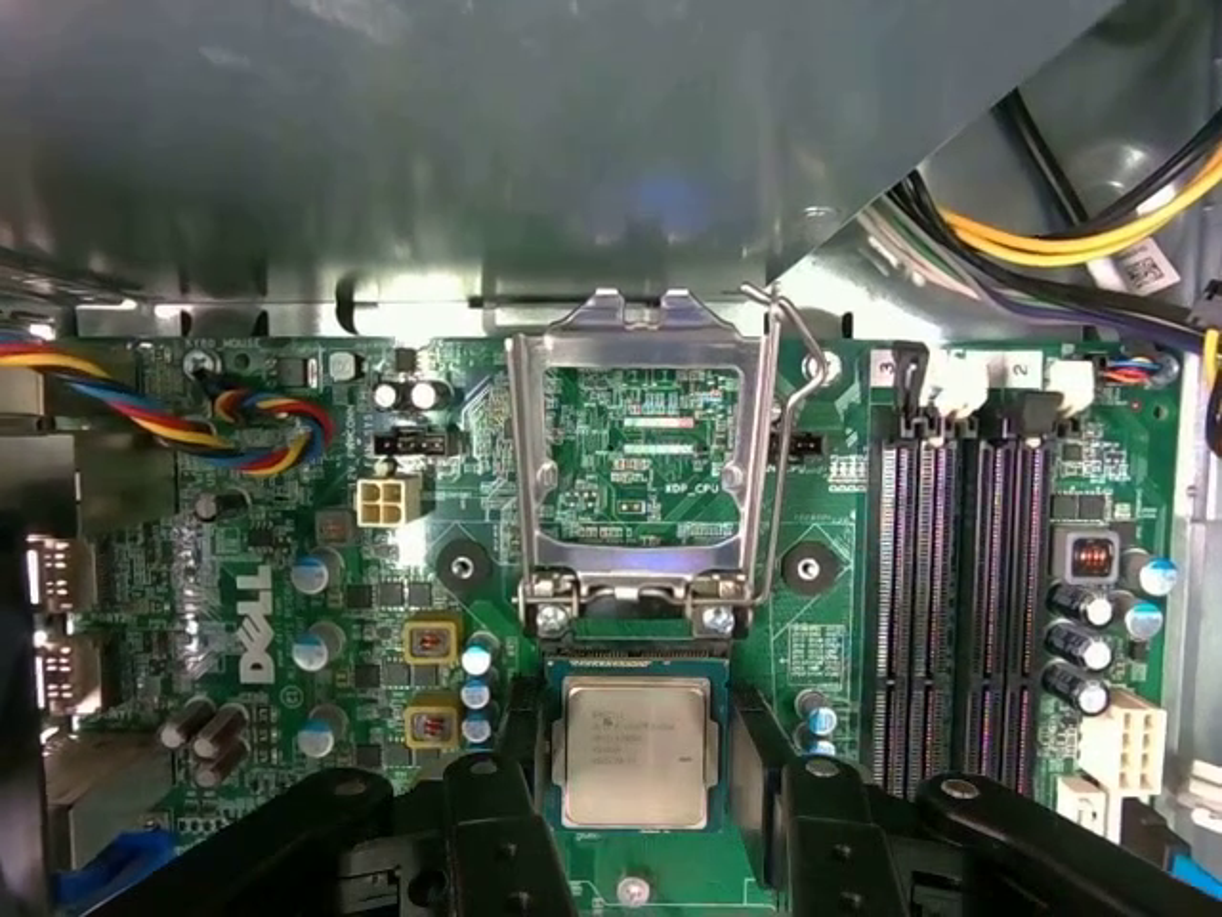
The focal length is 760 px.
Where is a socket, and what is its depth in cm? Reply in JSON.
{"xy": [634, 648], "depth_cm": 15.9}
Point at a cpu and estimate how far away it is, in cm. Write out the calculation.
Pixel: (634, 751)
Endpoints: (637, 660), (637, 830)
Size in the image = 830 - 660 = 170 px
True size ≈ 3.6 cm
Distance from the camera = focal length · true size / size in the image = 760 · 3.6 / 170 = 16.1 cm
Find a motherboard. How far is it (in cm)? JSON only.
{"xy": [249, 572], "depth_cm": 16.5}
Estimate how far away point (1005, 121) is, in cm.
16.6
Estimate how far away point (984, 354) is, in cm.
16.2
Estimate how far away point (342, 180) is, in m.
0.080
